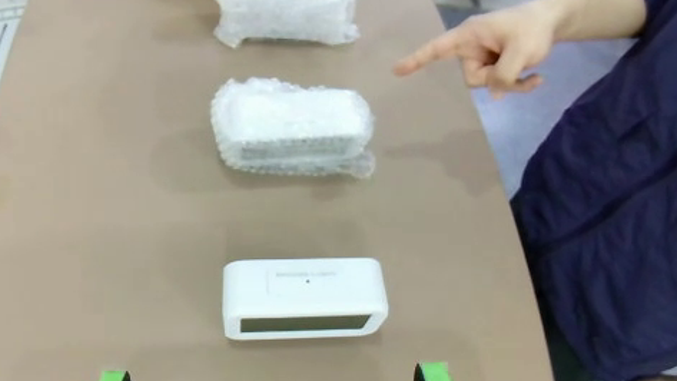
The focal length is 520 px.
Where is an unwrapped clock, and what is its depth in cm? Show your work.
Pixel: (305, 297)
Endpoints: (222, 300), (385, 297)
Span in the image = sqrt((385 - 222)^2 + (300 - 297)^2) = 163 px
Actual span: about 13.1 cm
Depth = focal length * actual span / span in the image = 520 * 13.1 / 163 = 41.8 cm
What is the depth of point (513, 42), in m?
0.407
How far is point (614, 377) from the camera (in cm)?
56.9
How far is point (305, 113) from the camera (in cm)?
48.1
